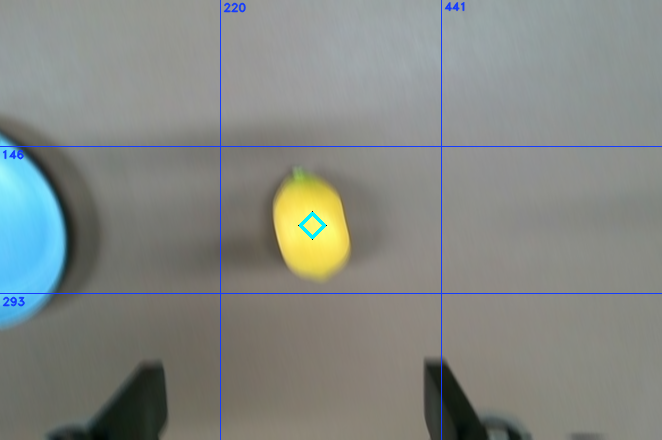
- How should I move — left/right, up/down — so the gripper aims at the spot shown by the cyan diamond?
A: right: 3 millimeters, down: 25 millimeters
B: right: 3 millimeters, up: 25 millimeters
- B
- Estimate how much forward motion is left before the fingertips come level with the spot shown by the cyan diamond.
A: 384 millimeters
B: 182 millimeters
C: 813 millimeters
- B
